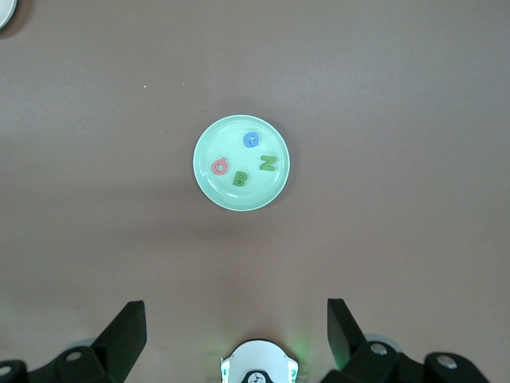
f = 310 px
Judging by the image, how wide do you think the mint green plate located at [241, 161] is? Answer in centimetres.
19.8 centimetres.
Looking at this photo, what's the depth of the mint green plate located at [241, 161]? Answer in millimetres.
654 millimetres.
